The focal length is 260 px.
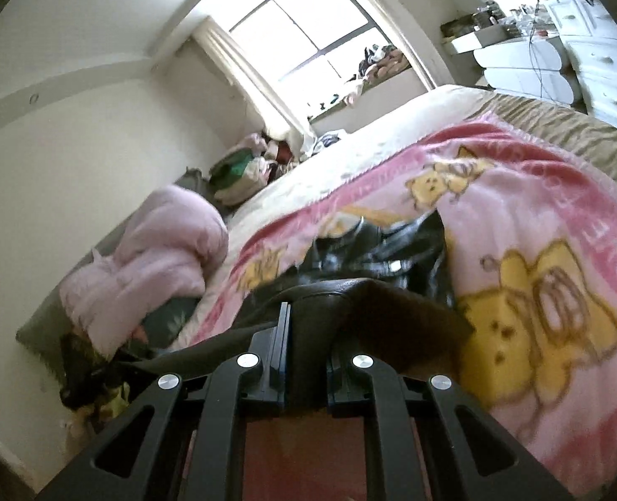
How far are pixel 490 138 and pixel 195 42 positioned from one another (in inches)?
138.67

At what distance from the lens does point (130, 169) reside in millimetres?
1945

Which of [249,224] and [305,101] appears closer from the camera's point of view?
[249,224]

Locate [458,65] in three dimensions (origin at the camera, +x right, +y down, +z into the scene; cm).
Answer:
(159.3, -193.1, 183.3)

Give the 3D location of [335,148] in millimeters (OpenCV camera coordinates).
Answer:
(183, -670, 1604)

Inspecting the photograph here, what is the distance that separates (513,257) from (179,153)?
3011 millimetres

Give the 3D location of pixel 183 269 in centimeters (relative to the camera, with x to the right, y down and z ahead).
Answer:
(-49.8, 7.5, 94.1)

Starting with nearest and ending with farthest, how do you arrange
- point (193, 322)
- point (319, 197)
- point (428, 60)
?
point (193, 322) < point (319, 197) < point (428, 60)

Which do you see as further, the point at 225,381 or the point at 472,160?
the point at 472,160

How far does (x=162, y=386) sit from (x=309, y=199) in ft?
3.383

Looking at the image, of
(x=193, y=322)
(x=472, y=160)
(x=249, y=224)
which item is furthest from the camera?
(x=249, y=224)

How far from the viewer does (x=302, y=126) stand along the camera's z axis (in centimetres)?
262.9

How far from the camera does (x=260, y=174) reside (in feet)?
7.226

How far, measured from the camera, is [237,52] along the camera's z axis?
221.9 cm

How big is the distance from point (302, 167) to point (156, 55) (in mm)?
2470

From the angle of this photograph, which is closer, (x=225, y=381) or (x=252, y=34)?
(x=225, y=381)

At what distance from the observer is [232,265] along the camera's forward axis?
1.044m

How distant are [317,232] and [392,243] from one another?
345 mm

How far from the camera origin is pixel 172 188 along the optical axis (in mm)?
1100

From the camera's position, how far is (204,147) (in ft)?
9.150

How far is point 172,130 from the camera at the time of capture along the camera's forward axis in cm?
247.5

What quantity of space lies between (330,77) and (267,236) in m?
2.831

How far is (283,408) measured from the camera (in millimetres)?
63
